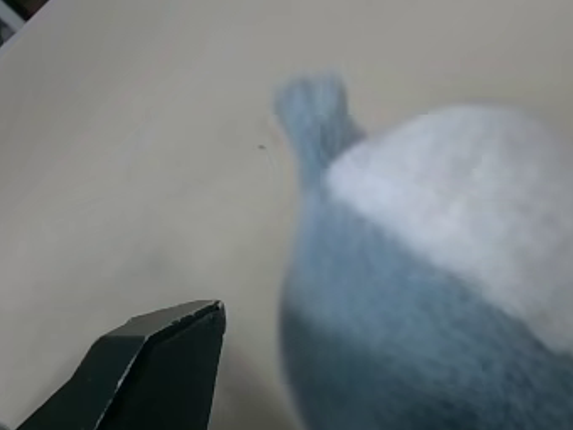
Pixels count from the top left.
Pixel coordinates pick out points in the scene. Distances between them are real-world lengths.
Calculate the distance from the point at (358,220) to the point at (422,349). Roughly 2.1 cm
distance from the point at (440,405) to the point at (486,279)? Roughly 1.7 cm
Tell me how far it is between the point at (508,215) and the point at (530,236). Roughly 0.4 cm
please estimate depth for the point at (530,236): Roughly 8.4 cm
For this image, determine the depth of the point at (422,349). Roughly 8.2 cm
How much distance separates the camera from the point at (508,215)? Roughly 8.5 cm
